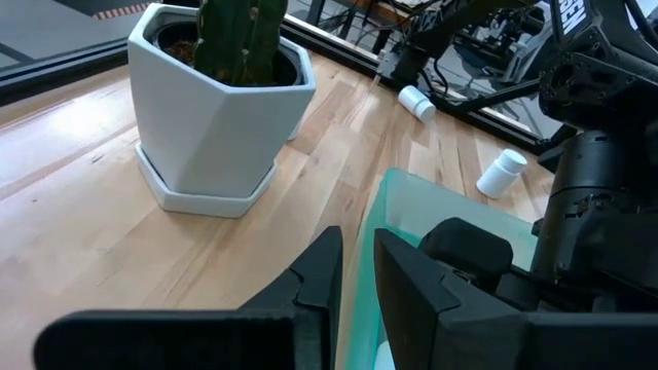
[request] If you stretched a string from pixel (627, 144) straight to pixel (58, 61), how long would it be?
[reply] 0.529 m.
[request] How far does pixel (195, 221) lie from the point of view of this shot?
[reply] 0.294 m.
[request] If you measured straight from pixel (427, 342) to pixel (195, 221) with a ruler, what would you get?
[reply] 0.269 m.
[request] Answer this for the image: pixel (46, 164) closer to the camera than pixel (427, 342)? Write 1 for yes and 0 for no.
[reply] 0
